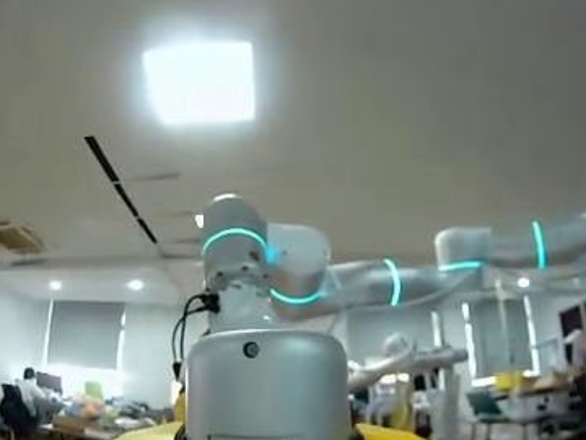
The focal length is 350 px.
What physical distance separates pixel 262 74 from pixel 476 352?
4.972 metres

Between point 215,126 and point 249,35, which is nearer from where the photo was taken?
point 249,35

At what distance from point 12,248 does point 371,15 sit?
14.716 ft

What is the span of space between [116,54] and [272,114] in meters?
1.061

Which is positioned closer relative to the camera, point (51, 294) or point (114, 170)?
point (114, 170)

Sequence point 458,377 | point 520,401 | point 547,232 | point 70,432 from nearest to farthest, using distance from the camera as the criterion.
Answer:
point 547,232, point 70,432, point 458,377, point 520,401

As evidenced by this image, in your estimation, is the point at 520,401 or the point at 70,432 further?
the point at 520,401

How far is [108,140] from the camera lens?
2.186 m

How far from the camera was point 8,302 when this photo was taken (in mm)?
3802

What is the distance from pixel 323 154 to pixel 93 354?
427.5cm

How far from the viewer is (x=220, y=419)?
0.251 ft

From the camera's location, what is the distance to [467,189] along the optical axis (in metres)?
2.939

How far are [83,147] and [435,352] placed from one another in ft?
9.164

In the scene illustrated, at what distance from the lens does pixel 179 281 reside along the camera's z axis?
14.351ft

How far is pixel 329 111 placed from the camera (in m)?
2.197

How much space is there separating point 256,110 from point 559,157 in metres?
2.619

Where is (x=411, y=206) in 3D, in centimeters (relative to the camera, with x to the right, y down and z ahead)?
(113.3, -15.9, 320.3)

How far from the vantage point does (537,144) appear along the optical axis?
7.557 ft

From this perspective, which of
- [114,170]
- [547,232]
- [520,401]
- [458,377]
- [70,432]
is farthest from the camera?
[520,401]

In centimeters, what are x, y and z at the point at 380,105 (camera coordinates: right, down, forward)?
(56.7, -76.7, 213.7)

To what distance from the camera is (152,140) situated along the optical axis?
227.1cm

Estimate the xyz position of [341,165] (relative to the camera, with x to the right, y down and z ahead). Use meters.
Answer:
(0.376, -0.435, 2.687)

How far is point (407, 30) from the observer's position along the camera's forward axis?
1.625 metres
